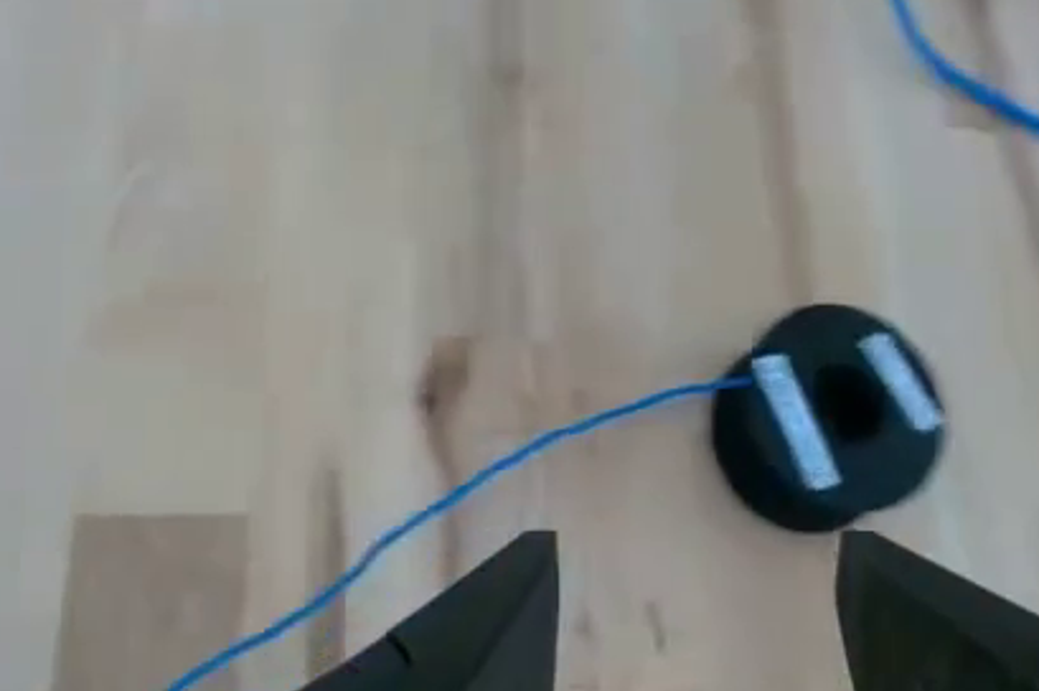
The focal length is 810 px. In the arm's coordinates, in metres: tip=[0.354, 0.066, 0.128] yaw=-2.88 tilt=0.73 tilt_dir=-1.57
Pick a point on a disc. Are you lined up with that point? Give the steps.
Disc: at (829, 417)
Spot straight below the gripper: (563, 646)
Error right in the image ≈ 0.086 m
Error up in the image ≈ 0.074 m
Image right, in the arm's axes = (cos(yaw), sin(yaw)) = (cos(-2.88), sin(-2.88)) = (-0.966, -0.259)
Image up, in the arm's axes = (-sin(yaw), cos(yaw)) = (0.259, -0.966)
Move = error right × image right + error up × image up = 0.086 × (-0.966, -0.259) + 0.074 × (0.259, -0.966) = (-0.064, -0.094) m
Goal = tip + move = (0.354, 0.066) + (-0.064, -0.094) = (0.290, -0.028) m
Distance to move = √((-0.064)² + (-0.094)²) = 0.114 m
Lined up (within 0.02 m)? 0.114 ≥ 0.02, so no
